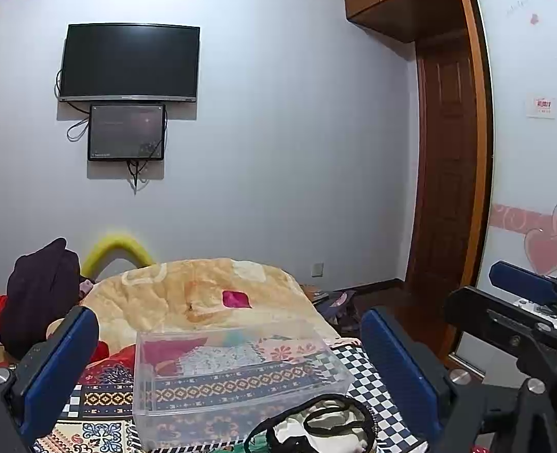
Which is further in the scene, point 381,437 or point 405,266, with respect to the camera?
point 405,266

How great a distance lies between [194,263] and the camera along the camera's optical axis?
3.334 feet

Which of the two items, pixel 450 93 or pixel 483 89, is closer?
pixel 483 89

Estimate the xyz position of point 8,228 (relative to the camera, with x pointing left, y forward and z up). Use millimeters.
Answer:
(1444, 1249, -24)

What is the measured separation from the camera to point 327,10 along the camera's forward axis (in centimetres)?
184.3

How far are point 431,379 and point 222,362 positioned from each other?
438 mm

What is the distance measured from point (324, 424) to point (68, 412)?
0.330m

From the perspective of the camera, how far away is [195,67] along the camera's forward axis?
1.492m

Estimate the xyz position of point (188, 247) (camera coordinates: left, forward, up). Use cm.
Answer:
(51.0, 174.8, -12.3)

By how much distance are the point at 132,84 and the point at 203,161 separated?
1.910 feet

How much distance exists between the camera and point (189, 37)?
143.6 cm

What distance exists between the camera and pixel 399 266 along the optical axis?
2587 mm

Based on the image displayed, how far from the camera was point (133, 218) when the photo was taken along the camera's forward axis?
1.577m

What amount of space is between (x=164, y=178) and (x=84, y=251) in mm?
612

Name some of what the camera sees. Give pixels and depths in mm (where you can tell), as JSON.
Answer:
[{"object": "clear plastic box", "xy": [235, 381]}, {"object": "beige quilt", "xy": [199, 293], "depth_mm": 921}, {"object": "wardrobe", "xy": [539, 118]}, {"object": "dark garment", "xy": [40, 298], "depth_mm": 722}, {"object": "black strap", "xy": [321, 429], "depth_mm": 303}]

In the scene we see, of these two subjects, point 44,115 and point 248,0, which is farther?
point 248,0

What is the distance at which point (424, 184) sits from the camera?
2.321 metres

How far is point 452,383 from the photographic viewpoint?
0.231ft
